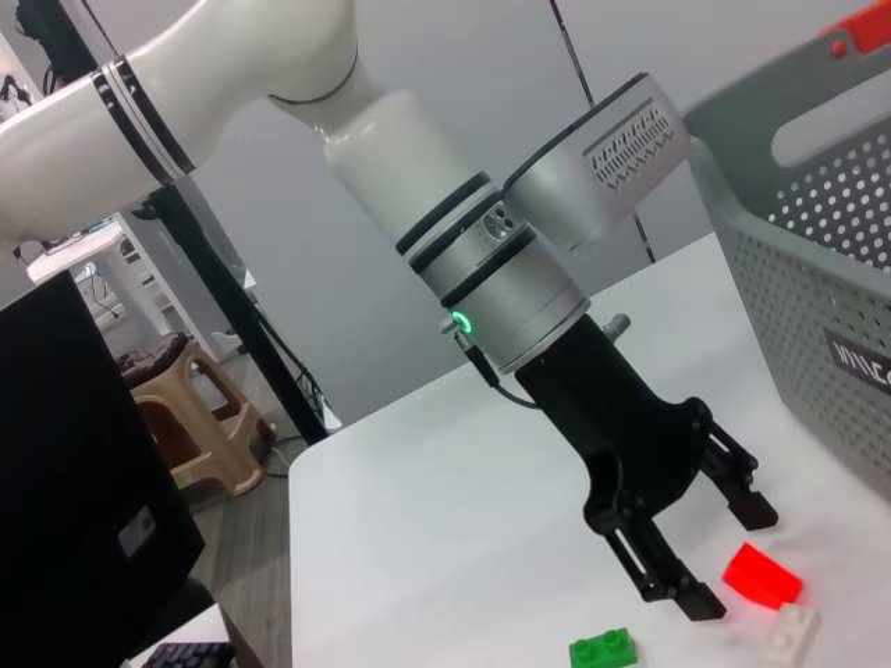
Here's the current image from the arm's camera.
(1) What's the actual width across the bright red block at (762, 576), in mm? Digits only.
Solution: 23
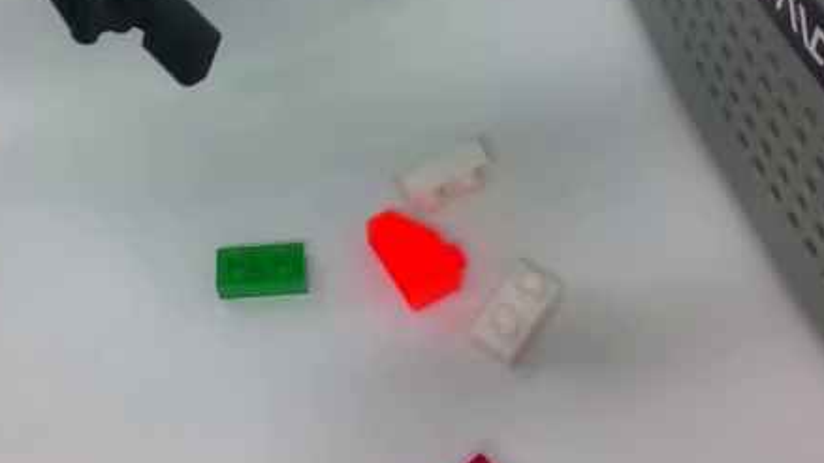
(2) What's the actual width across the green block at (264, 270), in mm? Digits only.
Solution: 18
